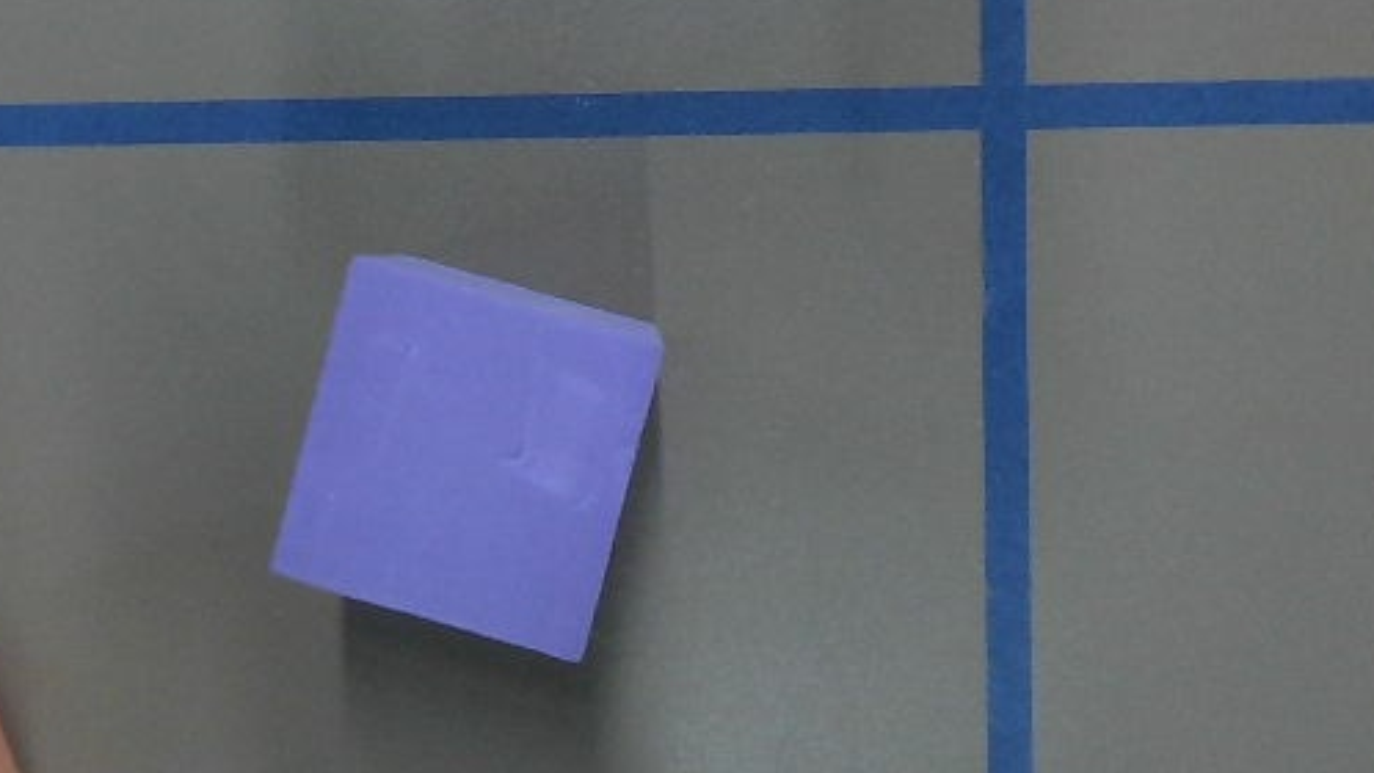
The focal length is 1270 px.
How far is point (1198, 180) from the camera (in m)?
0.28
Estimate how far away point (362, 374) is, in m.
0.24
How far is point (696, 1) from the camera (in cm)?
29.0
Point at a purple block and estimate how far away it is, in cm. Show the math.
Location: (481, 404)
Edge pixels: (425, 616), (512, 285)
Size in the image = √((512 - 425)² + (616 - 285)²) = 342 px
Actual size ≈ 6.3 cm
Distance from the camera = focal length × actual size / size in the image = 1270 × 6.3 / 342 = 23.4 cm
